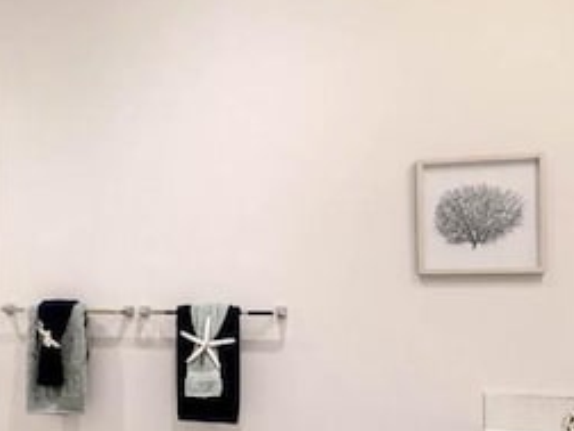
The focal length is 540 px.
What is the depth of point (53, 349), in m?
2.168
